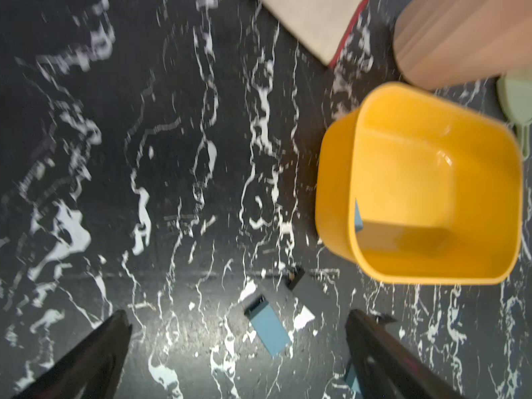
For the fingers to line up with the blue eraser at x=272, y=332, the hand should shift 3 cm right.
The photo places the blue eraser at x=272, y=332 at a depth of 22 cm.
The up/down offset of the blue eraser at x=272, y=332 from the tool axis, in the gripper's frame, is 12 cm down.
